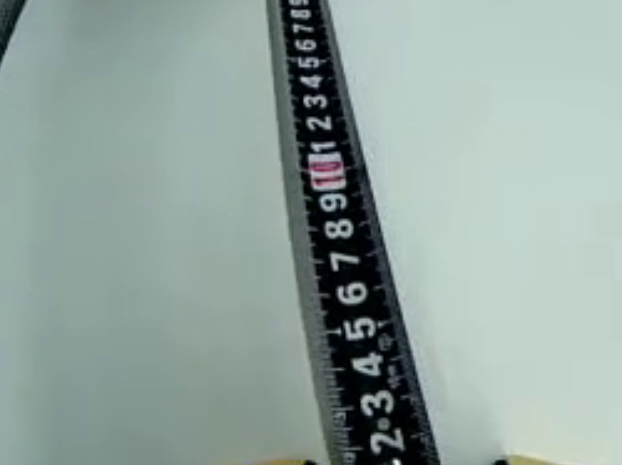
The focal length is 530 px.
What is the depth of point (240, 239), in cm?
16.2
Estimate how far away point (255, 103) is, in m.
0.19
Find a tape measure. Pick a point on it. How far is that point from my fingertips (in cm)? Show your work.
Where the fingertips would meet: pixel (406, 455), depth ≈ 12.5 cm
Tape measure: pixel (366, 386), depth ≈ 13.0 cm
Ahead = object depth - fingertip depth = 13.0 - 12.5 = 0.5 cm
Right of the fingertips ≈ -1.0 cm
Down from the fingertips ≈ -1.8 cm
Distance = sqrt(ahead^2 + right^2 + down^2) = sqrt(0.5^2 + (-1.0)^2 + (-1.8)^2) = 2.1 cm
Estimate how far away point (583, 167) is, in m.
0.17
